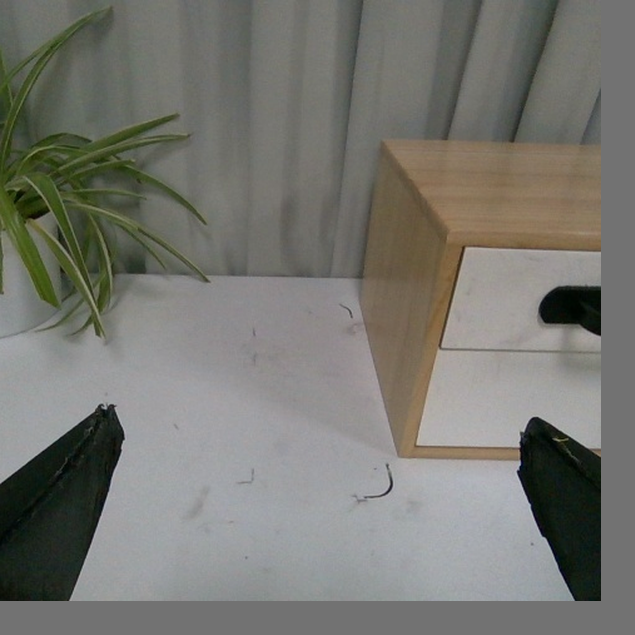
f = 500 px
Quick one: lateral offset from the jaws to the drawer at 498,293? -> Right 14.8 cm.
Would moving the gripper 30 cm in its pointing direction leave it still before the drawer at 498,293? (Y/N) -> N.
